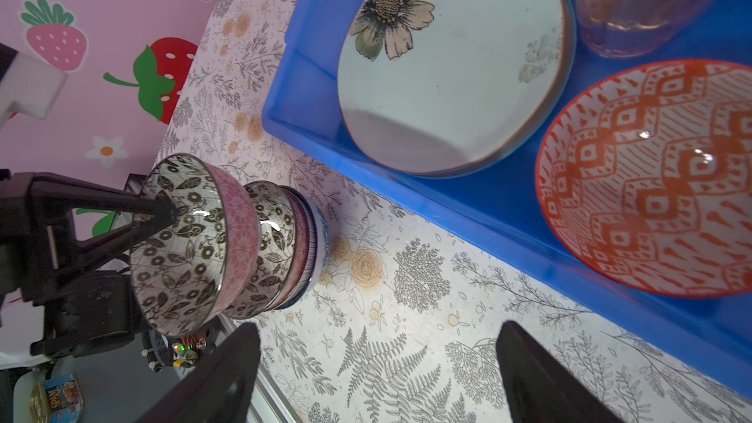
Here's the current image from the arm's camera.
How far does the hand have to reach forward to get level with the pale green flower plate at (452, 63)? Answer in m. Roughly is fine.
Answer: Something like 0.21 meters.
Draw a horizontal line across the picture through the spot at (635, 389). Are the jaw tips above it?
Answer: Yes.
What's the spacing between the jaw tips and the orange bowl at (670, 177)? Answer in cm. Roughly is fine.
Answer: approx 21 centimeters
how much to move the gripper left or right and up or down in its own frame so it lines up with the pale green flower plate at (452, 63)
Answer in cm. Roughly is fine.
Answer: Move the gripper 7 centimeters to the right and 6 centimeters up.
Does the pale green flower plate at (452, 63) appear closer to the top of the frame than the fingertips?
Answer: Yes.
